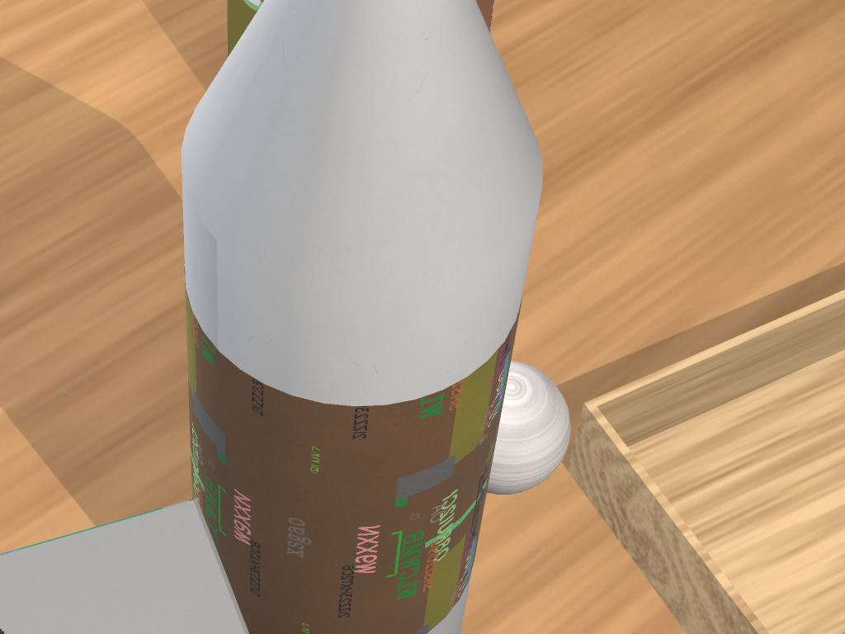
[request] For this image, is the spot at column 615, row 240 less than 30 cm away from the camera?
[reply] no
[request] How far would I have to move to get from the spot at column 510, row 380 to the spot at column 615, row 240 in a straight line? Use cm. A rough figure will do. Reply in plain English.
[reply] Estimated: 11 cm.
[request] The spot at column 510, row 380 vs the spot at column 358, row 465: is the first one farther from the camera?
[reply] yes
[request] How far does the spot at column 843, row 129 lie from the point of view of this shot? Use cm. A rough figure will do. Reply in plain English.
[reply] It's roughly 68 cm from the lens.
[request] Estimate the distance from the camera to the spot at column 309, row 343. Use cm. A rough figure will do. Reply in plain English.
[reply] Roughly 38 cm from the viewpoint.
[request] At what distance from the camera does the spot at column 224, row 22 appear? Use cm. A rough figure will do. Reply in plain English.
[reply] About 69 cm.
